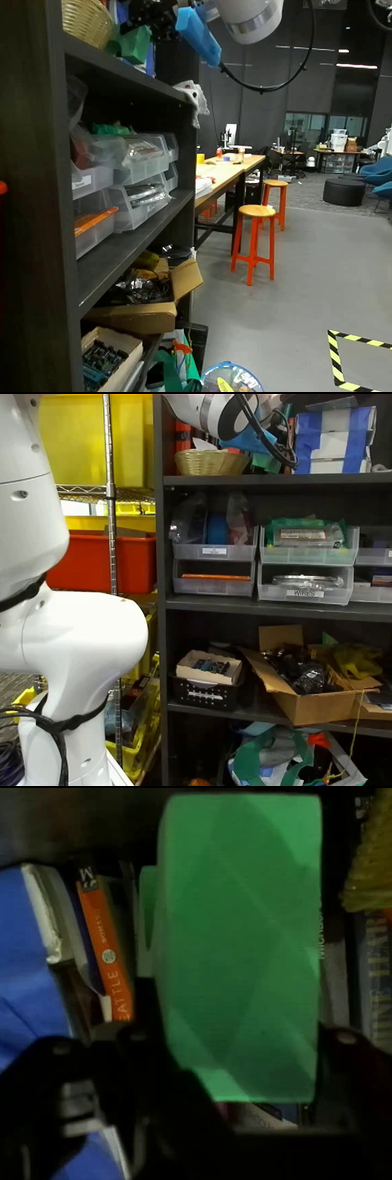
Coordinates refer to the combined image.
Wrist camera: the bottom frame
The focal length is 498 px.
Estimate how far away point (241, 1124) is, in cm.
31.0
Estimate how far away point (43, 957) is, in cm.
24.0
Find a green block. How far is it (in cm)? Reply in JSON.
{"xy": [242, 918], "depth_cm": 11.7}
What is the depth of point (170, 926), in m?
0.119
